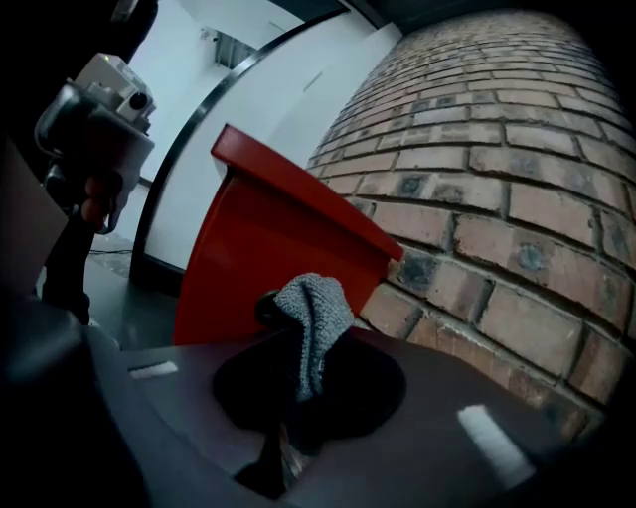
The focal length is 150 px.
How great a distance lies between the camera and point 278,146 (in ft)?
1.838

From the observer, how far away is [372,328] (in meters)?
0.172

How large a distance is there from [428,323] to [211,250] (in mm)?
200

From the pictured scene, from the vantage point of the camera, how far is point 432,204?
0.538 feet

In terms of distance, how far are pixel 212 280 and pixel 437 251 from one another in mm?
212

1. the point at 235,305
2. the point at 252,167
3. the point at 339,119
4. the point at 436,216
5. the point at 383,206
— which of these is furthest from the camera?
the point at 339,119

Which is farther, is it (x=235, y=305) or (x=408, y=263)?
(x=408, y=263)

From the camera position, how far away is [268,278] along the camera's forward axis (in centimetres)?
10.4

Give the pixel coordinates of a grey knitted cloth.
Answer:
(312, 318)

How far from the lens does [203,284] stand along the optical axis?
0.075 meters

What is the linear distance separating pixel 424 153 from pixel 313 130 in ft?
1.817

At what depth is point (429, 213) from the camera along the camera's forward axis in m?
0.165

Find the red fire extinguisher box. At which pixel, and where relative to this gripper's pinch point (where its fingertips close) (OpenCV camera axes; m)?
(259, 248), offset (-0.028, -0.053, -0.018)

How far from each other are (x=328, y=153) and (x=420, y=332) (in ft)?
1.756

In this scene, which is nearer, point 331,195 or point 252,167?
point 252,167

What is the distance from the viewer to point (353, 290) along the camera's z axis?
15.8cm

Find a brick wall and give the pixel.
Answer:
(516, 197)

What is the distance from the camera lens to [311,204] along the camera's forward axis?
3.55 inches

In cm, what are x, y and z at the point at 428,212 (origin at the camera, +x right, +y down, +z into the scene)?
(14.5, -4.7, 16.6)

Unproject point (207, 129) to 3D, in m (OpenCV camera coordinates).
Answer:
(-0.477, -0.520, 0.456)
